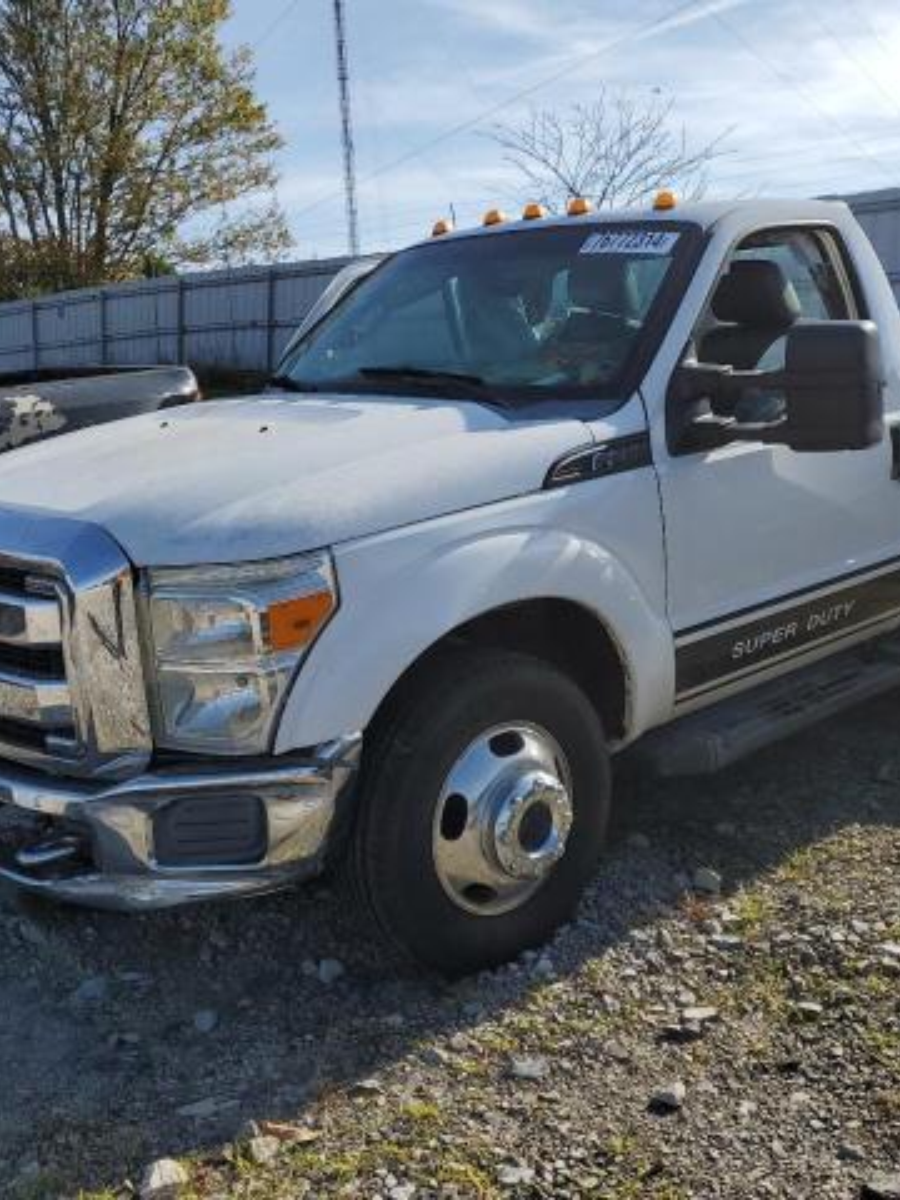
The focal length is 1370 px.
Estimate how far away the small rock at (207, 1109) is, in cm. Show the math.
Edge pixels: (176, 1114), (239, 1101)
Real span ≈ 14.2 cm
Span in pixels = sqrt((239 - 176)^2 + (1114 - 1101)^2) = 64 px
Distance from the camera = focal length * real span / span in pixels = 1370 * 14.2 / 64 = 304.0 cm
